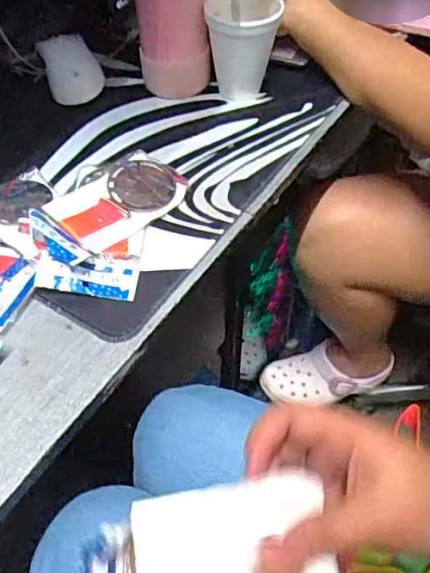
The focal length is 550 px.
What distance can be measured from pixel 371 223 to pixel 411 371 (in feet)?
1.341

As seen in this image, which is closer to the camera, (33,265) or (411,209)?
(33,265)

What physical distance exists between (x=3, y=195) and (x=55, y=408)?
0.234m

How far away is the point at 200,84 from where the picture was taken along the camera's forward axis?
23.62 inches

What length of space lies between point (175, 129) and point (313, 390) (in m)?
0.572

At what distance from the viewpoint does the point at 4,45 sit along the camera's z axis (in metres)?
0.647

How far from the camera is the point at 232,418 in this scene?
1.496ft

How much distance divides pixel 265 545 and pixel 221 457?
0.639ft

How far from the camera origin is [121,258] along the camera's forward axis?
45.2 cm

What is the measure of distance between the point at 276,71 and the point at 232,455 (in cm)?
41.8

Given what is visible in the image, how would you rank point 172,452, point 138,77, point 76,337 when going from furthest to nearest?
point 138,77 > point 172,452 > point 76,337

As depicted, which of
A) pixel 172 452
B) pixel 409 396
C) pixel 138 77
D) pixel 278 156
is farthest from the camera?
pixel 409 396

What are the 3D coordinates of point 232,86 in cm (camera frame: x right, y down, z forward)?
(1.8, -21.6, 59.3)

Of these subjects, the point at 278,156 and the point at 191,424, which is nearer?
the point at 191,424

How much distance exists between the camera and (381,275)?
28.29 inches

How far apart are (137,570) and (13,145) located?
1.505 ft

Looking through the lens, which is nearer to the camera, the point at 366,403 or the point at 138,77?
the point at 138,77

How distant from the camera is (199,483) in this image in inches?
17.54

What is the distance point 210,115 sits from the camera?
1.939 ft

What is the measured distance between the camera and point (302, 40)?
23.97 inches

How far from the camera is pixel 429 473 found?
0.993 feet

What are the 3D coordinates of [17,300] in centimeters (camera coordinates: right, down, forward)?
(-15.7, 1.1, 42.7)

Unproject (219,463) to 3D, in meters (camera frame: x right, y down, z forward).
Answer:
(0.003, 0.143, 0.446)
